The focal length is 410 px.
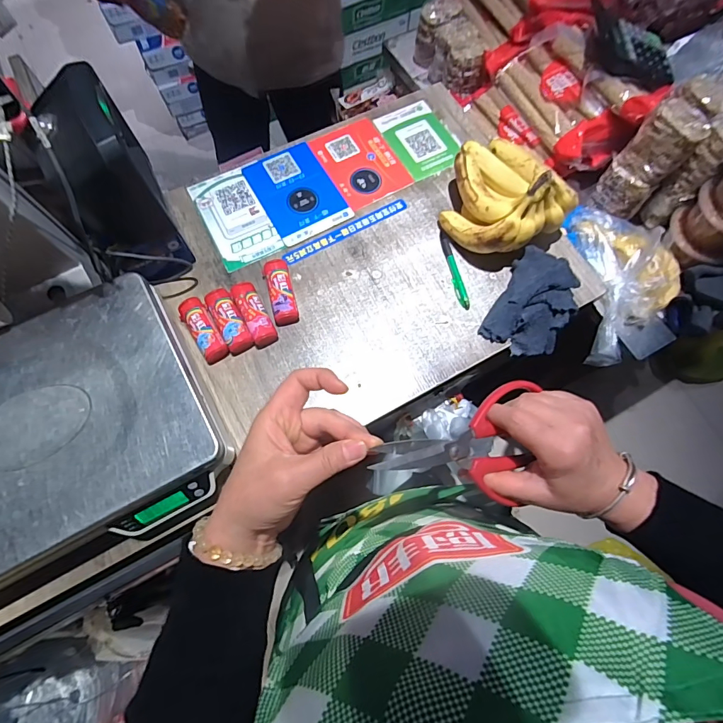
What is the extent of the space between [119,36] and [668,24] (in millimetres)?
1671

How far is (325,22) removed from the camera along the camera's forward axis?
0.88m

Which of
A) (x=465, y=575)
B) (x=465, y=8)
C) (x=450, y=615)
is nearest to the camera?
(x=450, y=615)

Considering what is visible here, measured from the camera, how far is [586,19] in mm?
677

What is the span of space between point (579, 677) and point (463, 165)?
61.6cm

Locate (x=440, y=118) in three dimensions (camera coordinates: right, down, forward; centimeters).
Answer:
(14.2, -43.6, 72.8)

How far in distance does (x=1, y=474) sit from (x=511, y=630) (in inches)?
20.25

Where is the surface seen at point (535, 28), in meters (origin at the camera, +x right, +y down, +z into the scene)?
(0.297, -0.569, 0.694)

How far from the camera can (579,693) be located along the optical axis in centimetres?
16.1

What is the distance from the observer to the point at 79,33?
2.00m

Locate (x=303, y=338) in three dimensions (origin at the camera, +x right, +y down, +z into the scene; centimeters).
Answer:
(-8.4, -3.3, 58.9)

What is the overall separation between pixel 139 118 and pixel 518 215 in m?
1.97

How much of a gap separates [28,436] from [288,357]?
1.002 feet

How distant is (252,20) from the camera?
78.8cm

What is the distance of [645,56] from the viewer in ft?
2.11

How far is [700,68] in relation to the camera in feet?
2.17

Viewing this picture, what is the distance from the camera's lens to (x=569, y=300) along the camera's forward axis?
59.6 cm

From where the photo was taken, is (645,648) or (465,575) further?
(465,575)

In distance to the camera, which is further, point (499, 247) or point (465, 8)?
point (465, 8)

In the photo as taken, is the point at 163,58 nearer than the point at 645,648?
No

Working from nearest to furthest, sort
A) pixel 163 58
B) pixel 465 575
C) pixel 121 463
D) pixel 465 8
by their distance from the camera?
1. pixel 465 575
2. pixel 121 463
3. pixel 465 8
4. pixel 163 58

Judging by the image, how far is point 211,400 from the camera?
1.818 ft

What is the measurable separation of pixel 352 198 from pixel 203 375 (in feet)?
1.20
